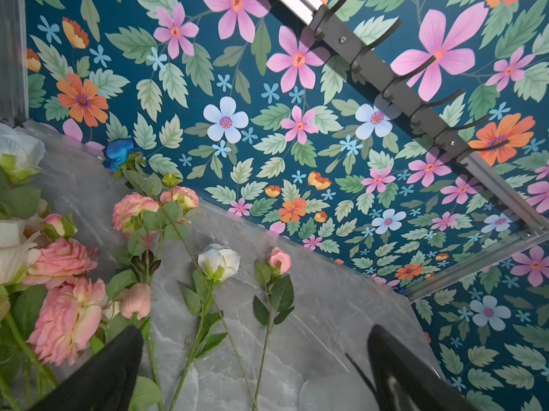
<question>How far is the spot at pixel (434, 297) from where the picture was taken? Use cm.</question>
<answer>approximately 83.6 cm</answer>
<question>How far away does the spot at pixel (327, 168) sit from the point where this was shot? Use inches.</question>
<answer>approximately 20.9 in</answer>
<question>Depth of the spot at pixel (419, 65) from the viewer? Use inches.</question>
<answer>approximately 16.2 in</answer>
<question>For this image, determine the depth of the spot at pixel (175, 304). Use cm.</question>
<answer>approximately 35.4 cm</answer>
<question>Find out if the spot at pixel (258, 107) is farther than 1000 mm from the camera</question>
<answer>no</answer>
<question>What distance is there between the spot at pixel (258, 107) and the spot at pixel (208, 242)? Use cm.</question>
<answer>approximately 27.2 cm</answer>
